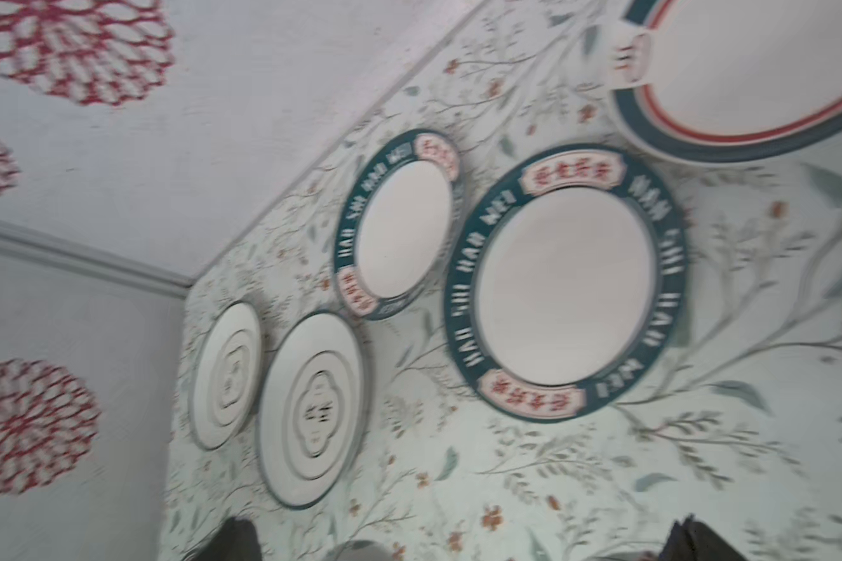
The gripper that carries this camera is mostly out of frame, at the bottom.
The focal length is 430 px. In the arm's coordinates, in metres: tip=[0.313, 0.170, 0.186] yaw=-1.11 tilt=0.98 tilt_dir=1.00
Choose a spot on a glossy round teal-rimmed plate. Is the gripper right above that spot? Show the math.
Glossy round teal-rimmed plate: at (769, 35)
Going straight down, the gripper lands at: (676, 499)
Gap right in the image ≈ 0.089 m
Gap up in the image ≈ 0.248 m
Image right, in the arm's axes = (cos(yaw), sin(yaw)) = (cos(-1.11), sin(-1.11)) = (0.445, -0.896)
Image up, in the arm's axes = (-sin(yaw), cos(yaw)) = (0.896, 0.445)
Move = gap right · image right + gap up · image up = 0.089 · (0.445, -0.896) + 0.248 · (0.896, 0.445) = (0.262, 0.031) m
Goal = tip + move = (0.313, 0.170) + (0.262, 0.031) = (0.575, 0.201) m
Distance to move = √(0.262² + 0.031²) = 0.264 m
Lined up (within 0.02 m)? 0.264 ≥ 0.02, so no
